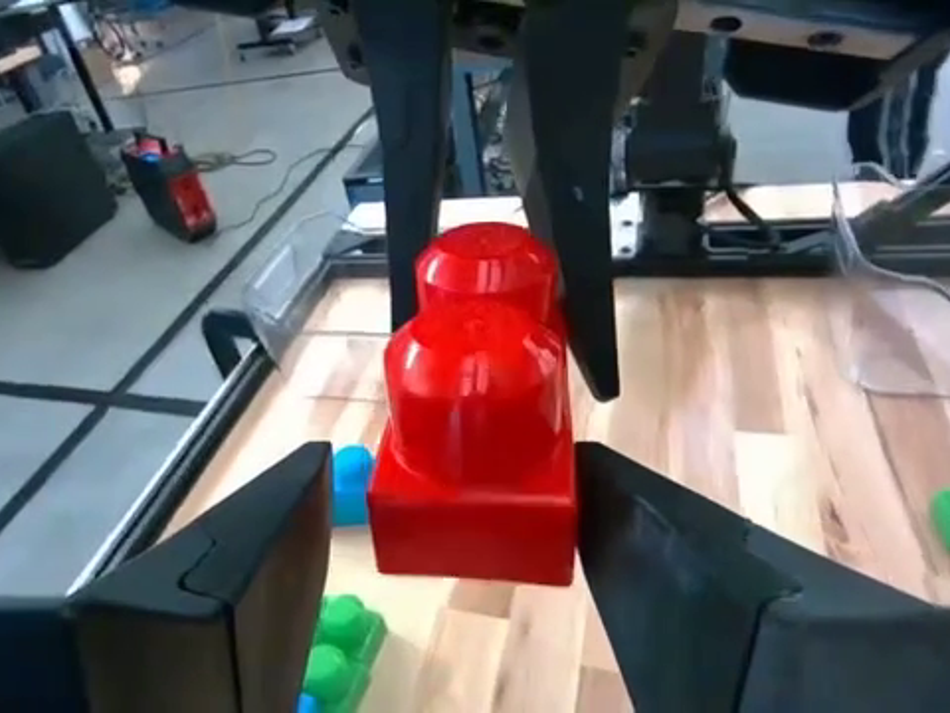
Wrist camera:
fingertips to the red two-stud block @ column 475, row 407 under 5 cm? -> Yes.
